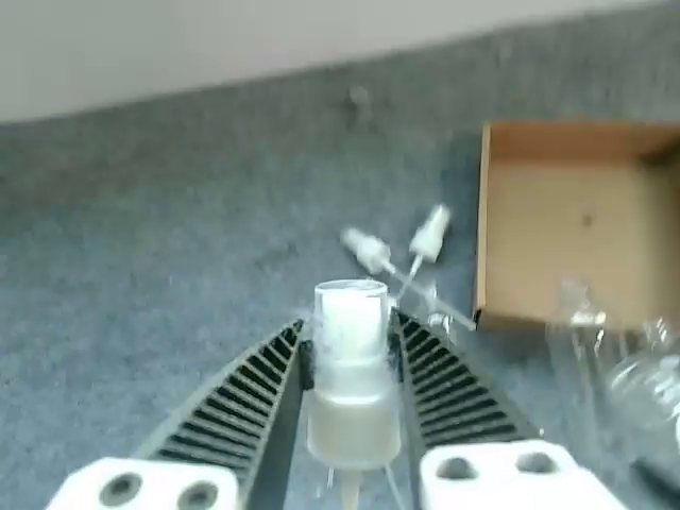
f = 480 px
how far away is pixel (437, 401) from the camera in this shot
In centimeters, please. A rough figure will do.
10 cm.
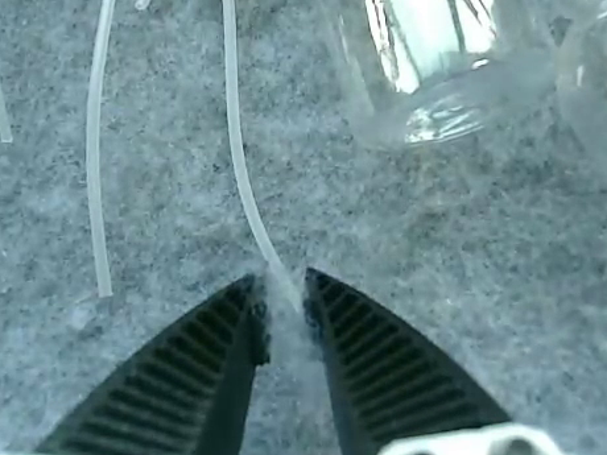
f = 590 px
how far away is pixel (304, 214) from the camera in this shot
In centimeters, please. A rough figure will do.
15 cm.
